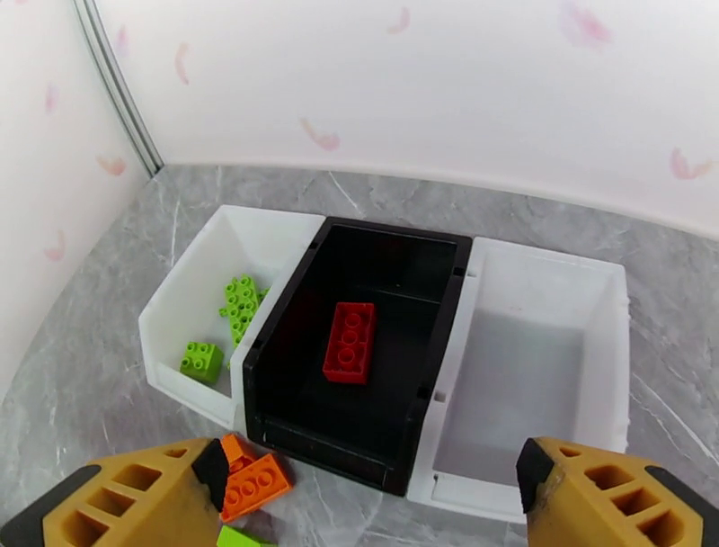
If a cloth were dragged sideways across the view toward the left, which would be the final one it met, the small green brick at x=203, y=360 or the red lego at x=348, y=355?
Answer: The small green brick.
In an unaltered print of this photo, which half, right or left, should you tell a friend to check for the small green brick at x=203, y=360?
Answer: Left.
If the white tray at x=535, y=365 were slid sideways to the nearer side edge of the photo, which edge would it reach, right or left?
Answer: Right.
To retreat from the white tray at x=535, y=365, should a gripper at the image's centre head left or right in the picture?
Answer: Left.
